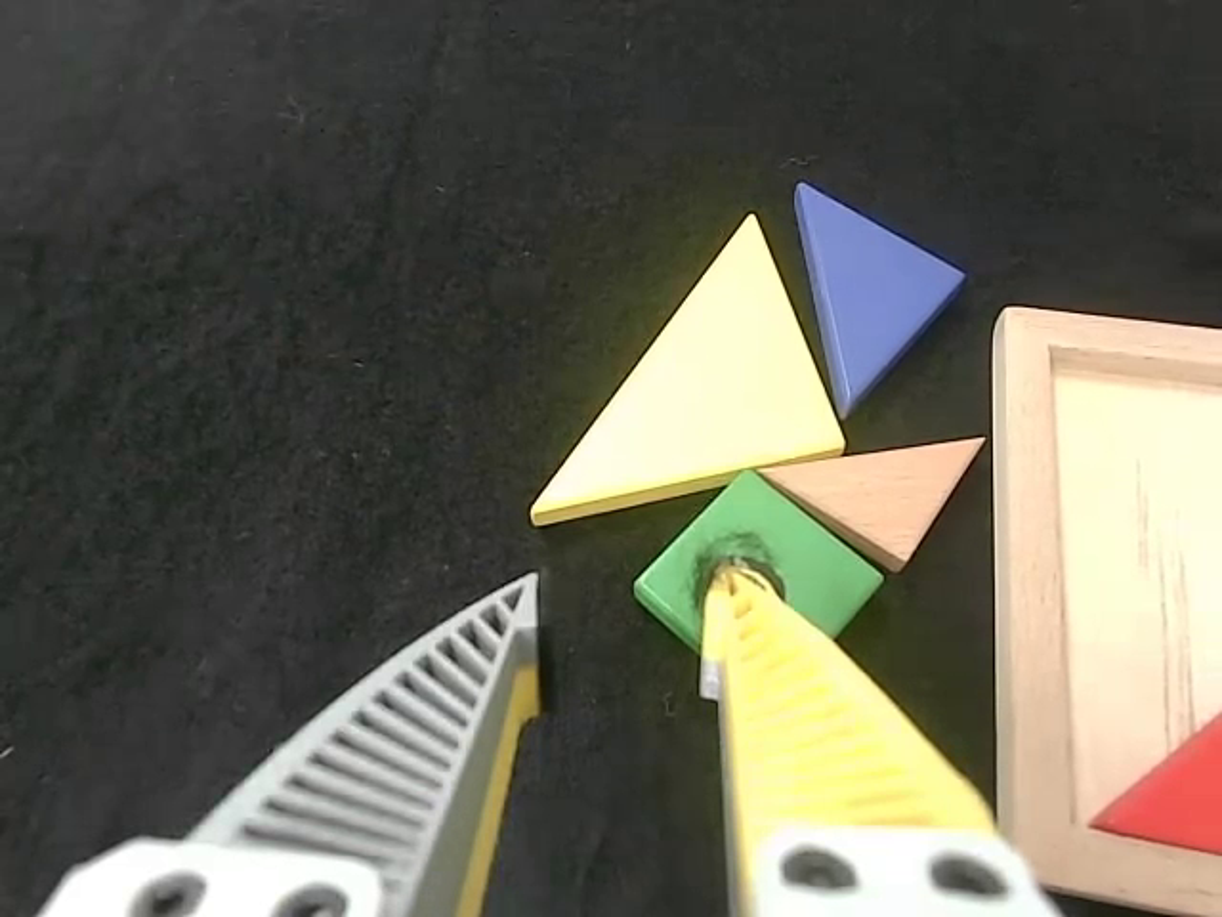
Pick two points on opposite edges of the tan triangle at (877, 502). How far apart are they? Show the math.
Actual size ≈ 2.4 cm
Edge pixels: (871, 454), (886, 567)
Size in pixels = sqrt((886 - 871)^2 + (567 - 454)^2) = 114 px
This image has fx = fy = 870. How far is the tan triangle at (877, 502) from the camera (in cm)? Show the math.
Distance = focal length * actual size / size in pixels = 870 * 2.4 / 114 = 18.3 cm
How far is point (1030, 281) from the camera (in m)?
0.208
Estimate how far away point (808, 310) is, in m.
0.204
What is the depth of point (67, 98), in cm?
25.3
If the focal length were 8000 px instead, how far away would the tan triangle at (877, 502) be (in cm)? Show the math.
Distance = focal length * actual size / size in pixels = 8000 * 2.4 / 114 = 168.4 cm
